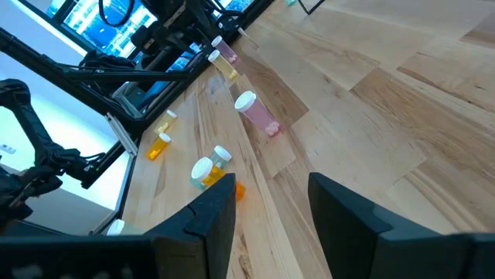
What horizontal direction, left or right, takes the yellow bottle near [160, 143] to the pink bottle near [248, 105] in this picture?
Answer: right
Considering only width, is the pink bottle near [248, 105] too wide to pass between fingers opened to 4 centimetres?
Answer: no
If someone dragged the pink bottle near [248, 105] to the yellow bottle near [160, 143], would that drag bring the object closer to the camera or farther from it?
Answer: farther
